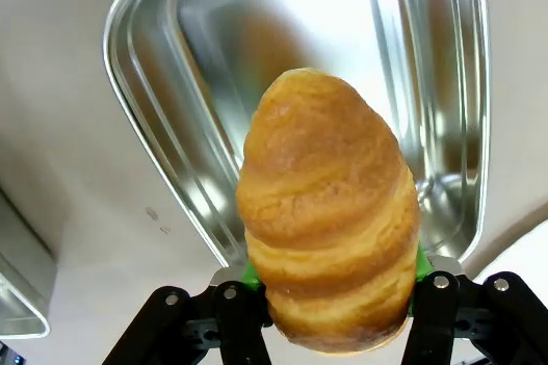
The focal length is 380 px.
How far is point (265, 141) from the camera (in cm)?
9.4
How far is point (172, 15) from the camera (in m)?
0.149
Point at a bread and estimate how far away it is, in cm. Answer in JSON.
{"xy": [329, 209], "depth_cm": 9.0}
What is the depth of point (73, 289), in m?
0.240
